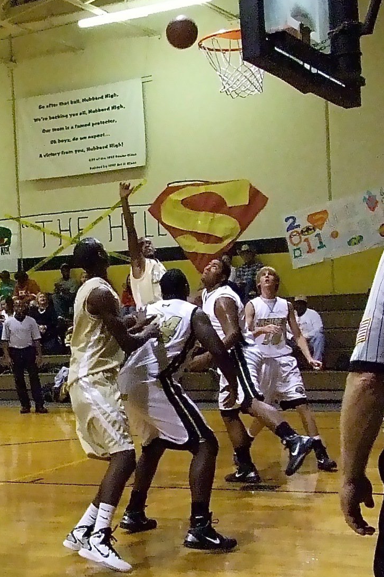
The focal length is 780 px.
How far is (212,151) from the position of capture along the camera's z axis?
14.3 metres

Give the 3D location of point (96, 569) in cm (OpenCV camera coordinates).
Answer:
(-52, 151, 417)

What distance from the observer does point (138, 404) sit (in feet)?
15.2

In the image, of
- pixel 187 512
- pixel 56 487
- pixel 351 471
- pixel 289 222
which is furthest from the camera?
pixel 289 222

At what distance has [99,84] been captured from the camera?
50.3ft

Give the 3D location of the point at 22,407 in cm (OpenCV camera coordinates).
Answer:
(-260, 183, 1191)

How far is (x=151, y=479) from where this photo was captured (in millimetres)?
4904

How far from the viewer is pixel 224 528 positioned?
485 cm

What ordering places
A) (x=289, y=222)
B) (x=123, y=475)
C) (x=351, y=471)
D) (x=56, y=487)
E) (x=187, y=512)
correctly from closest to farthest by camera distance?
(x=351, y=471), (x=123, y=475), (x=187, y=512), (x=56, y=487), (x=289, y=222)

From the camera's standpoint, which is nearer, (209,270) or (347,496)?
(347,496)

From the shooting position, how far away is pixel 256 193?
45.7 ft

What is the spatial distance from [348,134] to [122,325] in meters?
9.98

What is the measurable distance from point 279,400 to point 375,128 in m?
7.60

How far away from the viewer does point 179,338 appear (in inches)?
182

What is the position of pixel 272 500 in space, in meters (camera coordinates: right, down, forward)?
(0.57, 1.51, 5.48)

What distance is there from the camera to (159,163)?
14851mm

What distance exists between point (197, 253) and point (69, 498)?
878 centimetres

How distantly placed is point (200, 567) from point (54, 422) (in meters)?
6.74

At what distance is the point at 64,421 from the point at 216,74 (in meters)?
7.08

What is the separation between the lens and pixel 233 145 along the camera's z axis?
1416cm

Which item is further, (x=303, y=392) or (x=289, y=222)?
(x=289, y=222)

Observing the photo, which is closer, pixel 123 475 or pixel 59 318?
pixel 123 475

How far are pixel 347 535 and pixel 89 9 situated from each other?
38.8 ft
